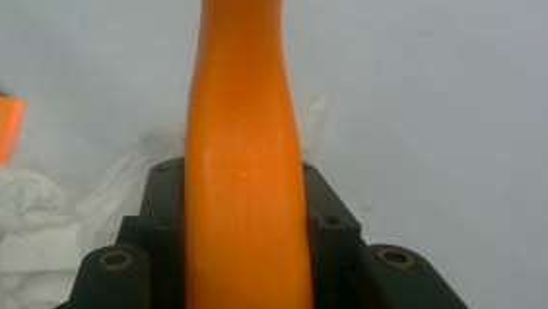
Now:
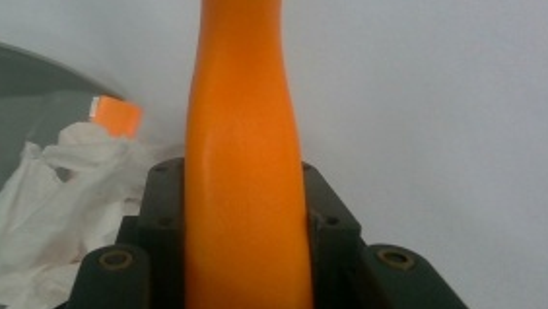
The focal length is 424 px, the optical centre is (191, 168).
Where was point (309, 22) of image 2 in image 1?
[146, 13]
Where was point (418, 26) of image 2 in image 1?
hidden
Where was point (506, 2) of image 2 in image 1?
out of view
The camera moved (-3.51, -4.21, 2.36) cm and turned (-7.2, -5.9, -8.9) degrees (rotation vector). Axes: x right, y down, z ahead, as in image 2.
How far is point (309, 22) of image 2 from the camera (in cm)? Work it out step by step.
In image 1: (146, 13)
Lens distortion: small
With the camera's turn undone = (146, 13) rotated by (7.2, 5.9, 8.9) degrees = (218, -52)
Parallax in x = 218 - 309 = -91 px
Pixels from centre = 218 - 191 = 27 px
Depth = (focal length · move right - pixels from centre · move ahead) / parallax = (424 · (-3.51) - 27 · 2.36) / (-91) = (-1488.24 - 63.72) / (-91) = -1551.96 / (-91) = 17.1 cm
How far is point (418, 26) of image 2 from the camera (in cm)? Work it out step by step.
In image 1: hidden, so can't triangulate
Estimated depth ≈ 16.2 cm
